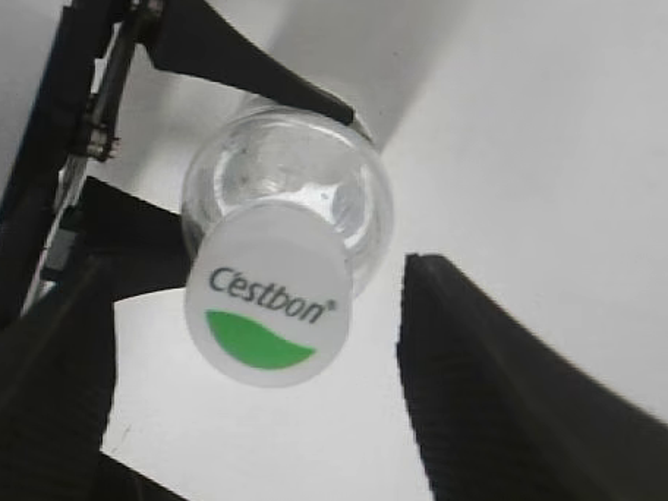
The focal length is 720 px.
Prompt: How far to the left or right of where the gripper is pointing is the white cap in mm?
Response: right: 2

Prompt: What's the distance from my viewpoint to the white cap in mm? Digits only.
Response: 140

